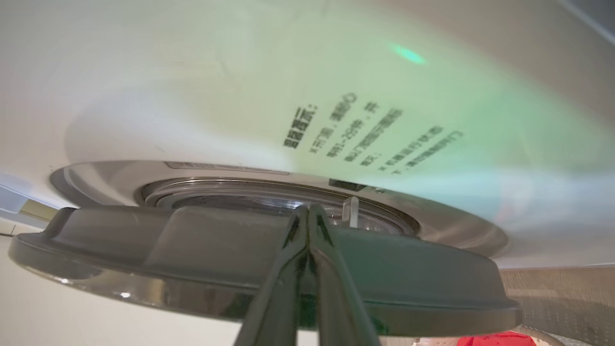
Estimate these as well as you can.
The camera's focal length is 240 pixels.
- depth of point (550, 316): 13.5 inches
